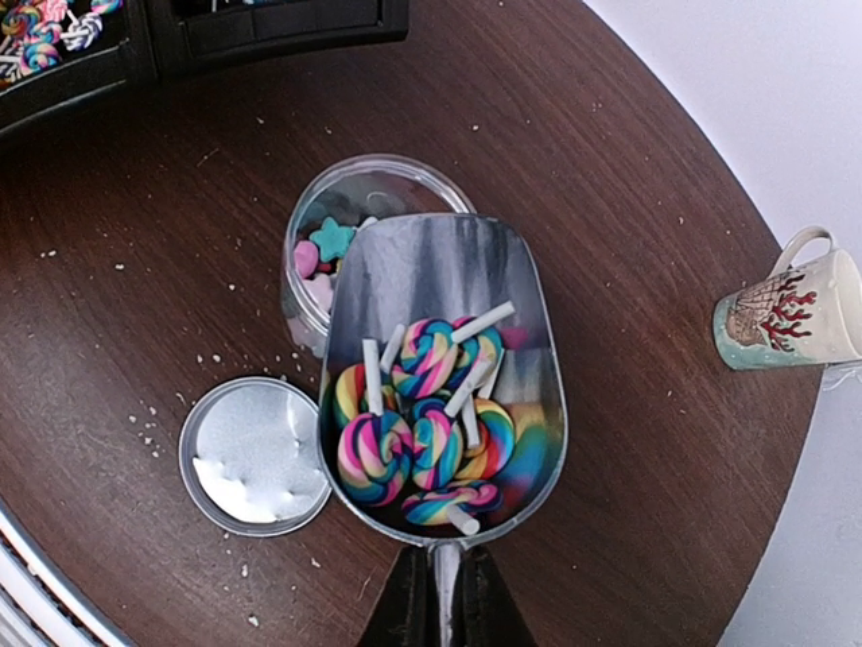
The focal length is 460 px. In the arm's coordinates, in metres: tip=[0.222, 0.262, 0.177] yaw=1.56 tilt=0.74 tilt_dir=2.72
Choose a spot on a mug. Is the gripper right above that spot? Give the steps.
Mug: at (798, 317)
Spot straight below the gripper: (344, 487)
Gap right in the image ≈ 0.331 m
Gap up in the image ≈ 0.101 m
Image right, in the arm's axes = (cos(yaw), sin(yaw)) = (cos(1.56), sin(1.56)) = (0.011, 1.000)
Image up, in the arm's axes = (-sin(yaw), cos(yaw)) = (-1.000, 0.011)
Move = gap right × image right + gap up × image up = 0.331 × (0.011, 1.000) + 0.101 × (-1.000, 0.011) = (-0.097, 0.332) m
New position = tip + move = (0.222, 0.262) + (-0.097, 0.332) = (0.125, 0.594) m
Length of the move = √((-0.097)² + 0.332²) = 0.346 m
Lined up (within 0.02 m)? 0.346 ≥ 0.02, so no
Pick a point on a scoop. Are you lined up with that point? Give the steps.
Scoop: at (447, 266)
Spot straight below the gripper: (344, 487)
Gap right in the image ≈ 0.010 m
Gap up in the image ≈ 0.080 m
Image right, in the arm's axes = (cos(yaw), sin(yaw)) = (cos(1.56), sin(1.56)) = (0.011, 1.000)
Image up, in the arm's axes = (-sin(yaw), cos(yaw)) = (-1.000, 0.011)
Move = gap right × image right + gap up × image up = 0.010 × (0.011, 1.000) + 0.080 × (-1.000, 0.011) = (-0.080, 0.011) m
New position = tip + move = (0.222, 0.262) + (-0.080, 0.011) = (0.142, 0.273) m
Length of the move = √((-0.080)² + 0.011²) = 0.081 m
Lined up (within 0.02 m)? 0.081 ≥ 0.02, so no
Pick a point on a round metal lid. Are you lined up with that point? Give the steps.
Round metal lid: at (252, 475)
Spot straight below the gripper: (344, 487)
Gap right in the image ≈ -0.052 m
Gap up in the image ≈ 0.006 m
Image right, in the arm's axes = (cos(yaw), sin(yaw)) = (cos(1.56), sin(1.56)) = (0.011, 1.000)
Image up, in the arm's axes = (-sin(yaw), cos(yaw)) = (-1.000, 0.011)
Move = gap right × image right + gap up × image up = -0.052 × (0.011, 1.000) + 0.006 × (-1.000, 0.011) = (-0.007, -0.052) m
New position = tip + move = (0.222, 0.262) + (-0.007, -0.052) = (0.215, 0.210) m
Length of the move = √((-0.007)² + (-0.052)²) = 0.052 m
Lined up (within 0.02 m)? 0.052 ≥ 0.02, so no
